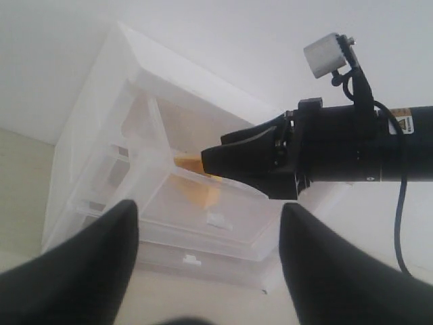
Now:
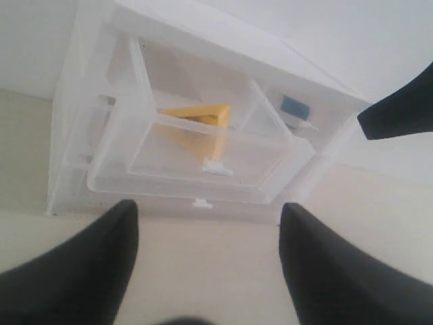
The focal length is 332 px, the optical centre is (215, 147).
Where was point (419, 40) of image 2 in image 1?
hidden
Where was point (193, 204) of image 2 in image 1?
[184, 260]
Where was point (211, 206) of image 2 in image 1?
[200, 263]
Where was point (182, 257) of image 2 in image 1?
[168, 314]
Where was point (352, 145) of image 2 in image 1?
[336, 215]
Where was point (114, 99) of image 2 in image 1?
[125, 149]
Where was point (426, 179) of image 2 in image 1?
[406, 256]
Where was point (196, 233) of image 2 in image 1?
[184, 290]
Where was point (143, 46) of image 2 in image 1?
[159, 105]
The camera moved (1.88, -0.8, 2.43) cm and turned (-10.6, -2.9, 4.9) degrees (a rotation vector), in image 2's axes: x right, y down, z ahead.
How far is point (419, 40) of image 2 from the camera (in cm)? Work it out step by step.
In image 1: hidden, so can't triangulate
Estimated depth ~ 62.4 cm
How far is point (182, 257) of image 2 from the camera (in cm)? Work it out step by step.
In image 1: (168, 314)
Lens distortion: small
Without the rotation = (168, 314) rotated by (10.6, 2.9, -4.9) degrees = (199, 245)
Shift in x = 199 - 182 = 17 px
Pixels from centre = 199 - 215 = -16 px
Depth = (focal length * move right - pixels from centre * move ahead) / shift = (332 * 1.88 - (-16) * 2.43) / 17 = (624.16 - (-38.88)) / 17 = 663.04 / 17 = 39.0 cm
